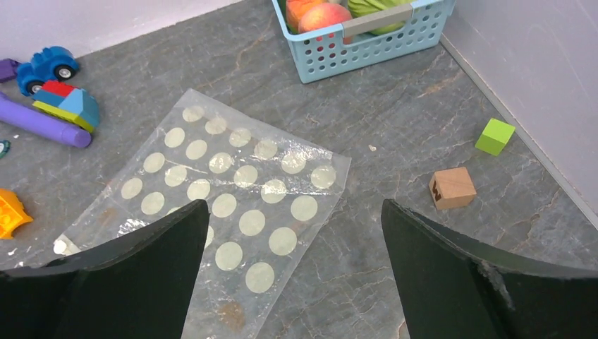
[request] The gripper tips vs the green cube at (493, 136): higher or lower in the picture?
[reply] lower
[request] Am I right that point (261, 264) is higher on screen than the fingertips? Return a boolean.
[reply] false
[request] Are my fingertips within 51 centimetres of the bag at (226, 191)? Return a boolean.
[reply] true
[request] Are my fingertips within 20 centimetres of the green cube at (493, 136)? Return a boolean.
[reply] false
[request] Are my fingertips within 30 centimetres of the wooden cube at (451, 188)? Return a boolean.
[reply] true
